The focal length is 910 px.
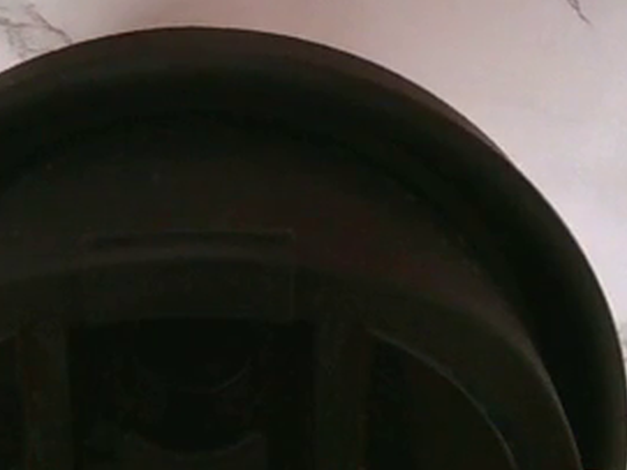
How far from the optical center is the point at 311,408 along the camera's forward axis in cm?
7.6

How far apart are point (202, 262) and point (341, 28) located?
0.143 metres

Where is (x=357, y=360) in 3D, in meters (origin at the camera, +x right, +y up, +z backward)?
(0.003, -0.010, -0.074)

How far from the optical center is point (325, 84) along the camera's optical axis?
80 millimetres

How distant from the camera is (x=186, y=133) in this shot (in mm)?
80

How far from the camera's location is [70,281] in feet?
0.222

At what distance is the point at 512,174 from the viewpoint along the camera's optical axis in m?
0.086

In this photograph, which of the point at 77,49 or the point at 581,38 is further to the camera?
the point at 581,38

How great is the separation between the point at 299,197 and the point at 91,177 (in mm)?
18

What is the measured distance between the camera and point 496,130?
21.4 cm

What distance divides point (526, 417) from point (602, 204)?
0.504 feet

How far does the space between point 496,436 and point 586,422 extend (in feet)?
0.081

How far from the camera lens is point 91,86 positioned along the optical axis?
0.079 meters

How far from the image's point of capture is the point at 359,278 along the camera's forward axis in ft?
0.230

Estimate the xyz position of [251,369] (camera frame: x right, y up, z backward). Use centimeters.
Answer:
(-0.5, -1.1, -7.5)

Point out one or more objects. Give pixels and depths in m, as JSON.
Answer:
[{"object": "round black lid", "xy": [190, 394], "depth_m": 0.076}]

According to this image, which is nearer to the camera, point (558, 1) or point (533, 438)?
point (533, 438)
